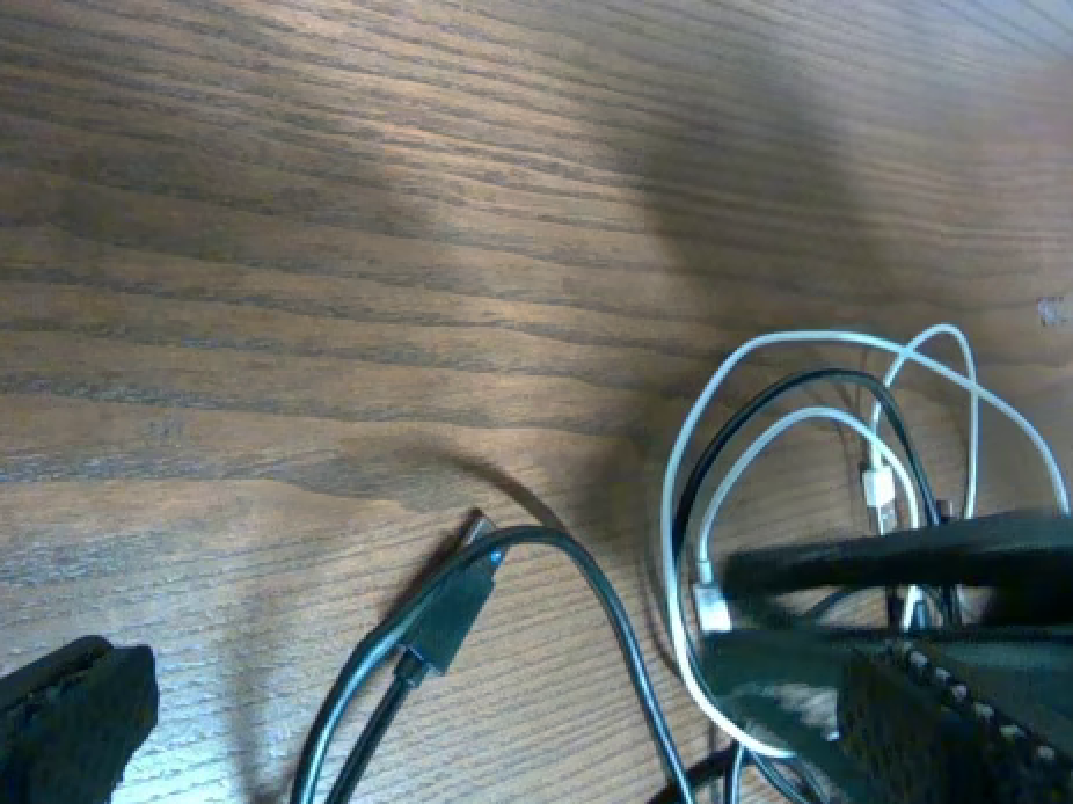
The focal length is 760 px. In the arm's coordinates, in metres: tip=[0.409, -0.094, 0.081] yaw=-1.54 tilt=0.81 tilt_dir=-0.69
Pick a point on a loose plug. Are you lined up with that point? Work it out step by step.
Loose plug: pixel (446, 612)
Spot straight below the gripper: (270, 603)
Offset right in the image ≈ 0.043 m
Offset up in the image ≈ -0.004 m
Image right, in the arm's axes = (cos(yaw), sin(yaw)) = (cos(-1.54), sin(-1.54)) = (0.031, -1.000)
Image up, in the arm's axes = (-sin(yaw), cos(yaw)) = (1.000, 0.031)
Move = offset right × image right + offset up × image up = 0.043 × (0.031, -1.000) + (-0.004) × (1.000, 0.031) = (-0.003, -0.043) m
Goal = tip + move = (0.409, -0.094) + (-0.003, -0.043) = (0.406, -0.137) m
Distance to move = √((-0.003)² + (-0.043)²) = 0.043 m
Lined up (within 0.02 m)? 0.043 ≥ 0.02, so no
